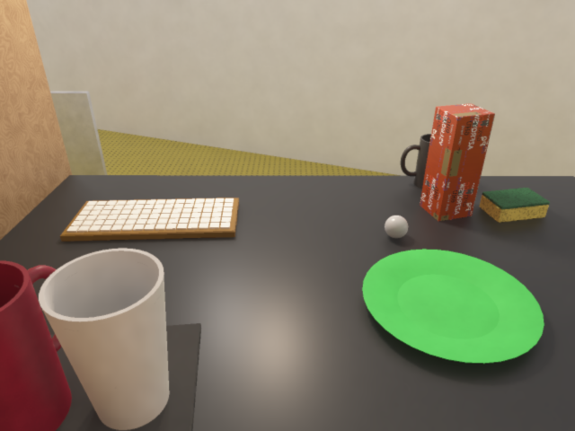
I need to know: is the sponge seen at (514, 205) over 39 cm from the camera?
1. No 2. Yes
2.
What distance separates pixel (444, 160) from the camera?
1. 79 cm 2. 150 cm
1.
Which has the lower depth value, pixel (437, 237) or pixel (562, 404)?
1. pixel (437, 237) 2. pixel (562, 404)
2.
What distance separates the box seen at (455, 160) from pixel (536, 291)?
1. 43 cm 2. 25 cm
2.
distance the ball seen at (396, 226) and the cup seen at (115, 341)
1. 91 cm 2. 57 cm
2.
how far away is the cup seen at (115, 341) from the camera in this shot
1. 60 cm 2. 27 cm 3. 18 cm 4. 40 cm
2.
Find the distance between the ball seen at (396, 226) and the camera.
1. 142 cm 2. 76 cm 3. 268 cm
2.
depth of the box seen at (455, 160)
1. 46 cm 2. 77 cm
2.
